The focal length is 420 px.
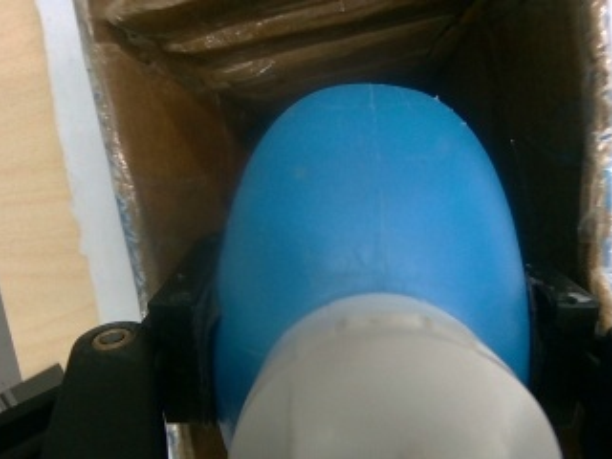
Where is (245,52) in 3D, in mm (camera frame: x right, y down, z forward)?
(-20, -59, 137)

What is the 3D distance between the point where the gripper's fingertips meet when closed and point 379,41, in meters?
0.080

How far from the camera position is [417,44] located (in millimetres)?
149

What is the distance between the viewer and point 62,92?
273 mm

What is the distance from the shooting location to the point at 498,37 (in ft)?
0.379

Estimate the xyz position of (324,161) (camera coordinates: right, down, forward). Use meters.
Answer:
(0.004, -0.013, 0.081)

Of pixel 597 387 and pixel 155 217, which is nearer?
pixel 597 387

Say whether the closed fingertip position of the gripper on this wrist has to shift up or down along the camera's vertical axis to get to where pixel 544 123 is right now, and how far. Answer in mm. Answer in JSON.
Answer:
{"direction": "up", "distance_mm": 33}

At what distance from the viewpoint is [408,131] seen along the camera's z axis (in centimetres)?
8.5

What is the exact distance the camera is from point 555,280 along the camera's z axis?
78 mm

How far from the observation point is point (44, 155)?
0.949ft

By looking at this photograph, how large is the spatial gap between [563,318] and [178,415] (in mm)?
72

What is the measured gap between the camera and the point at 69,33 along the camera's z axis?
268mm

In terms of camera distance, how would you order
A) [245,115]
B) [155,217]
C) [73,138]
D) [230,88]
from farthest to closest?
1. [73,138]
2. [245,115]
3. [230,88]
4. [155,217]

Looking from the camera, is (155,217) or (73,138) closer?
(155,217)

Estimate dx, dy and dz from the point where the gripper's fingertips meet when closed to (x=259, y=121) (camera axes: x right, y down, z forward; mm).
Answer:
(-33, -58, 81)

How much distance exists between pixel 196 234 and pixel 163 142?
30 mm

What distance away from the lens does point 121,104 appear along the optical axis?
0.313 ft

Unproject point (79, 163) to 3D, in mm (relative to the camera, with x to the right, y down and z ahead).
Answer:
(-150, -44, 276)

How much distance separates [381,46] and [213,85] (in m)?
0.062

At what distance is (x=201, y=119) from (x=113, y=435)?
0.105 m

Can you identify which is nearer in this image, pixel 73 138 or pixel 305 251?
pixel 305 251

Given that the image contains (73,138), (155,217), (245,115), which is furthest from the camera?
(73,138)

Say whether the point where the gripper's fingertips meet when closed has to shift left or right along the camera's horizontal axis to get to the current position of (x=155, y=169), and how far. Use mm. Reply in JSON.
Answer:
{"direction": "left", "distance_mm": 49}

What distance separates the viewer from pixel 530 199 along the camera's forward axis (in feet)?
0.287

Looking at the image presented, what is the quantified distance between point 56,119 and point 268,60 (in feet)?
0.691
